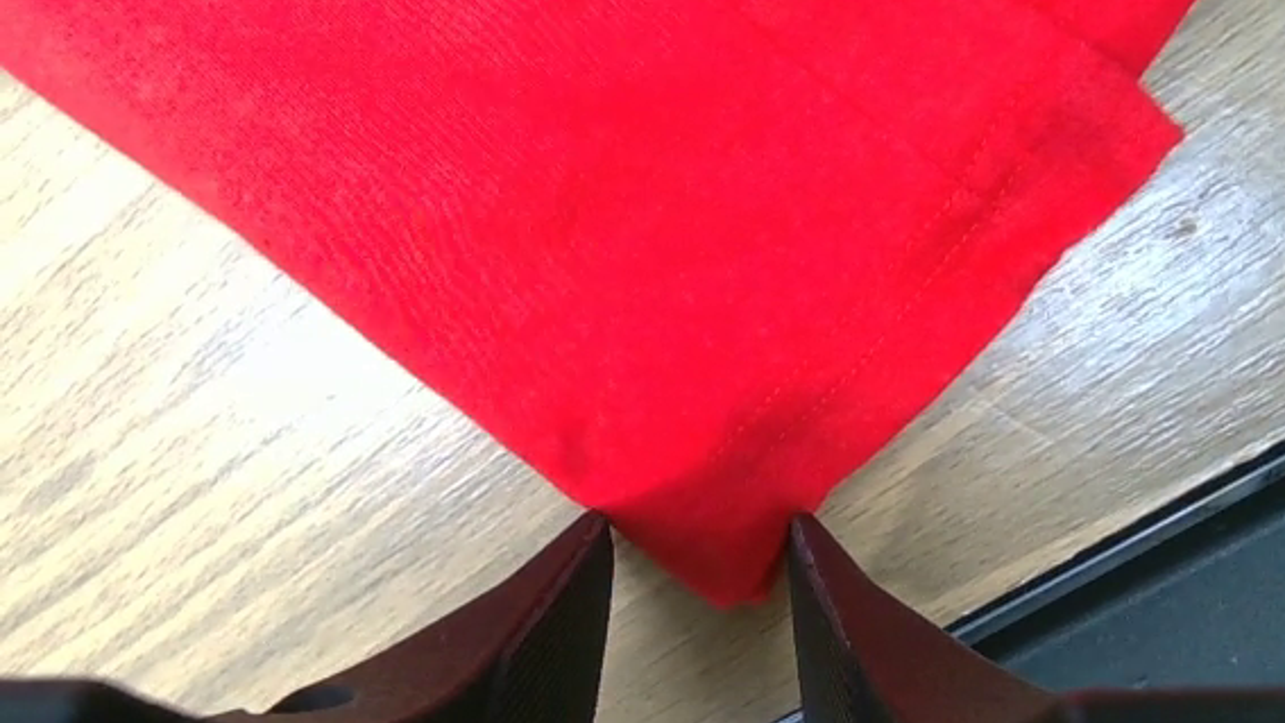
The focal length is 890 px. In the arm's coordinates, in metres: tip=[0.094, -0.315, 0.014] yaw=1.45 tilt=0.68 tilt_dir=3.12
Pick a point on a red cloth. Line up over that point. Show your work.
Red cloth: at (687, 166)
Where the gripper would land: (694, 532)
Gap right in the image ≈ 0.000 m
Gap up in the image ≈ 0.059 m
Image right, in the arm's axes = (cos(yaw), sin(yaw)) = (cos(1.45), sin(1.45)) = (0.121, 0.993)
Image up, in the arm's axes = (-sin(yaw), cos(yaw)) = (-0.993, 0.121)
Move = gap right × image right + gap up × image up = 0.000 × (0.121, 0.993) + 0.059 × (-0.993, 0.121) = (-0.059, 0.007) m
Goal = tip + move = (0.094, -0.315) + (-0.059, 0.007) = (0.035, -0.308) m
Length of the move = √((-0.059)² + 0.007²) = 0.059 m
Already lined up (within 0.02 m)? 0.059 ≥ 0.02, so no
